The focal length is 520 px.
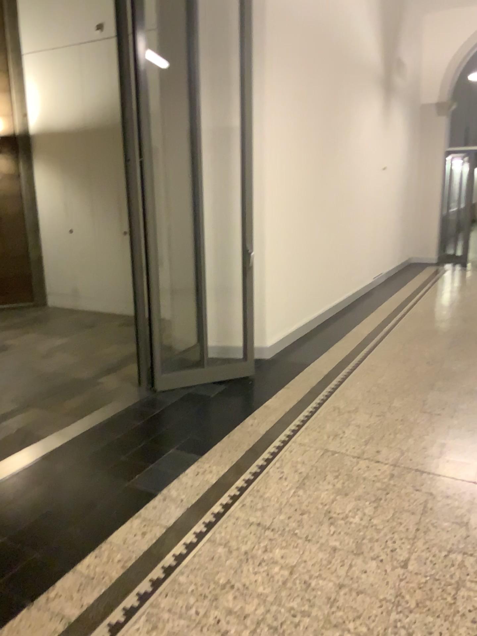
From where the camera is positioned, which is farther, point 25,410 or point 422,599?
point 25,410

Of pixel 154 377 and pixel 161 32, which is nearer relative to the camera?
pixel 154 377

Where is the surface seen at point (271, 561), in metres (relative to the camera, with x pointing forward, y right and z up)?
(2.13, 0.14, -1.02)

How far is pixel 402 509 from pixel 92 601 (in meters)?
1.42

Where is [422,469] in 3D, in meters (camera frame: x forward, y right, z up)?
(2.81, 0.99, -0.85)

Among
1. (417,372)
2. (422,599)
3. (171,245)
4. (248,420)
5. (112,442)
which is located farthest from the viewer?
(171,245)

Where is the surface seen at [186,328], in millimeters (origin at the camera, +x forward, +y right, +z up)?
(4730, -461, -153)

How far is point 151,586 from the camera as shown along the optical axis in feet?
6.57

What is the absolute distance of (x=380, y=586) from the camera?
200 centimetres

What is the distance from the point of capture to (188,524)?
7.78ft

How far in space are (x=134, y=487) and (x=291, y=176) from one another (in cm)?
311

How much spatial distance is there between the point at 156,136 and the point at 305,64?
4.92 ft

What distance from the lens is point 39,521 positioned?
2.40 m

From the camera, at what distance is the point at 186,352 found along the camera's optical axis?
4.40 meters

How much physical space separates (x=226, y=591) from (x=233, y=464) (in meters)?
0.93

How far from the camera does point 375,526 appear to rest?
234 centimetres

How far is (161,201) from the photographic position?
4.69 m

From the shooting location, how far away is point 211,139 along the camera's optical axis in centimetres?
437

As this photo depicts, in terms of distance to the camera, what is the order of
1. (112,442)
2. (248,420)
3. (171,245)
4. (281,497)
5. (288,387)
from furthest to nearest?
(171,245) > (288,387) > (248,420) > (112,442) > (281,497)

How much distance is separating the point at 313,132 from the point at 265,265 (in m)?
1.45

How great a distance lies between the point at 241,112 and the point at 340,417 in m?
2.31

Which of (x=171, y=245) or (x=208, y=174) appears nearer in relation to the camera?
(x=208, y=174)

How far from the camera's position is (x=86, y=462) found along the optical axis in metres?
2.91
